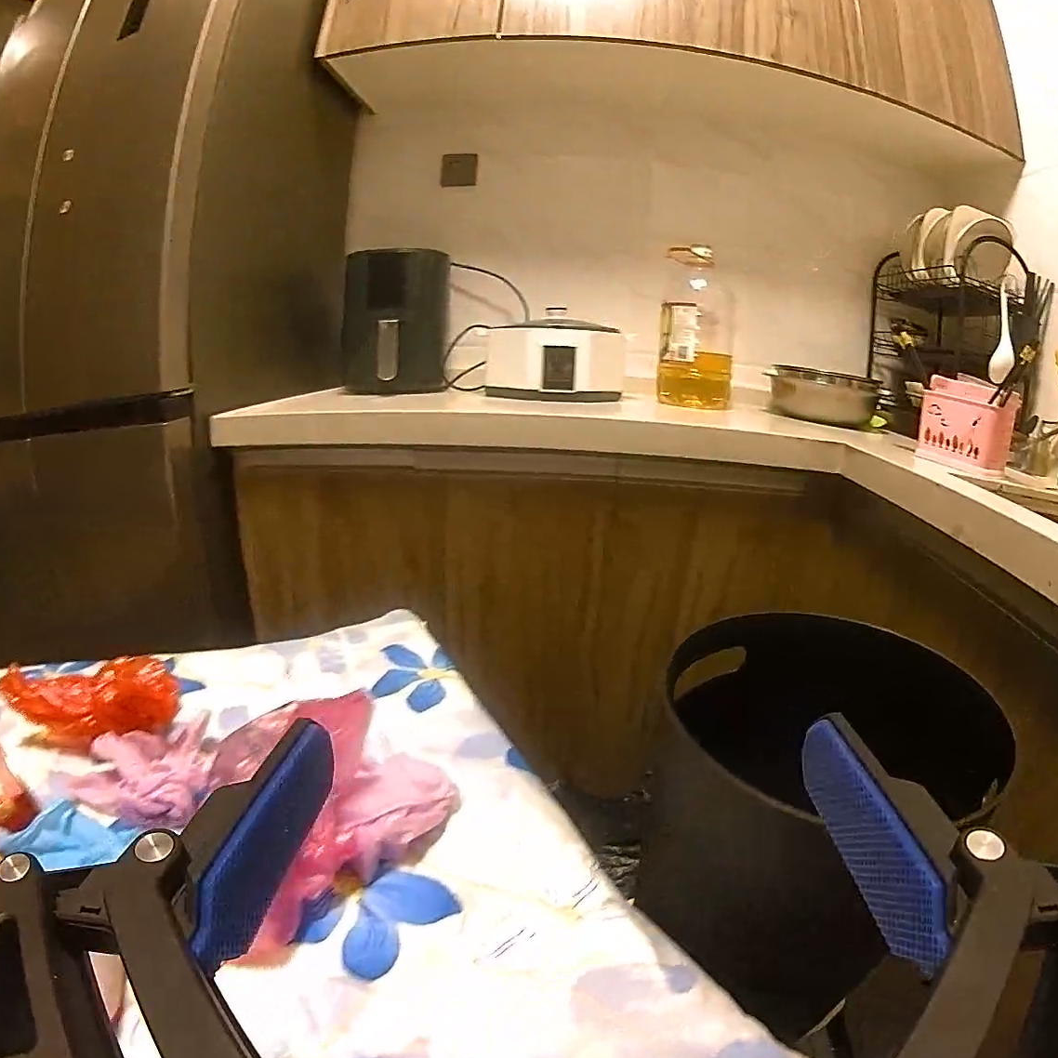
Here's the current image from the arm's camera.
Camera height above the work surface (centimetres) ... 23.2
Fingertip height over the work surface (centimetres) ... 16.1
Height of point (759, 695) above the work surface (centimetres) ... 3.8
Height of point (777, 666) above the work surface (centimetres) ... 6.2
